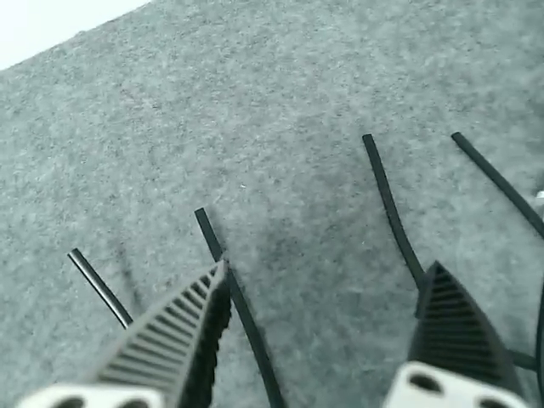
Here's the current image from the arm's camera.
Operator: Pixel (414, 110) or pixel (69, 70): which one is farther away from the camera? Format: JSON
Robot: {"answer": "pixel (69, 70)"}
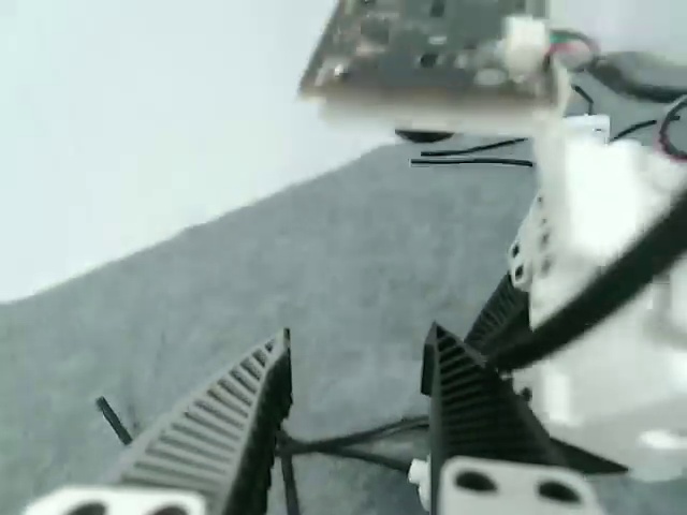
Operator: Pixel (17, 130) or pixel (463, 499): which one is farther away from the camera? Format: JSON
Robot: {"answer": "pixel (17, 130)"}
